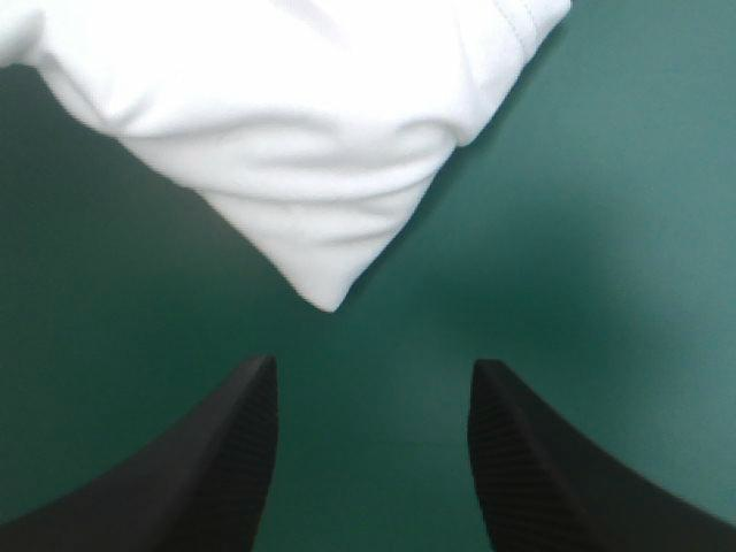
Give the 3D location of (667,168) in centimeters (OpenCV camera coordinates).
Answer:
(9.2, -2.5, 17.6)

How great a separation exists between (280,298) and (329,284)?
0.040 m

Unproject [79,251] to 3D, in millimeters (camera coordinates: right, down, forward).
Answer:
(-126, 1, 251)

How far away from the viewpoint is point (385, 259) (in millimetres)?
207

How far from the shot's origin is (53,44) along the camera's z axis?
0.153 metres

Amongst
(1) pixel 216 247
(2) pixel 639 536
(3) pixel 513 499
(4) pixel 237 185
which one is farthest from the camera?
(1) pixel 216 247

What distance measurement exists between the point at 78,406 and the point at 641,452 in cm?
22.7

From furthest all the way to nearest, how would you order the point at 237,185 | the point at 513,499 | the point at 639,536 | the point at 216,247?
the point at 216,247 → the point at 237,185 → the point at 513,499 → the point at 639,536

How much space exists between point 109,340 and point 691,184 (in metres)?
0.231

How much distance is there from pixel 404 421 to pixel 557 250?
0.082 m

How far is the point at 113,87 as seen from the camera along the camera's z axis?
15.3cm

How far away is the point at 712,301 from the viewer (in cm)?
17.3

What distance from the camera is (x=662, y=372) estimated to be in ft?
0.585

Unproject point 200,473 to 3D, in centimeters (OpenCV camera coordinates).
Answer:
(-2.2, 3.0, 7.6)

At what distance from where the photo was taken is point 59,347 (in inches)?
10.14

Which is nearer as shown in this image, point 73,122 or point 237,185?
point 237,185

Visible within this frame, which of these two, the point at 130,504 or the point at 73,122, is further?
the point at 73,122

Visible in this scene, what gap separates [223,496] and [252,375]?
0.083 ft

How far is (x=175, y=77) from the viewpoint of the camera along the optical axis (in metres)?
0.154

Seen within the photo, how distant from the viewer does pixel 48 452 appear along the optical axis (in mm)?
262

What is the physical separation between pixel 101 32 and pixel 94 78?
0.012 m

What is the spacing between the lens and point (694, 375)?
17.6 cm

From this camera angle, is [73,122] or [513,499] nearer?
[513,499]
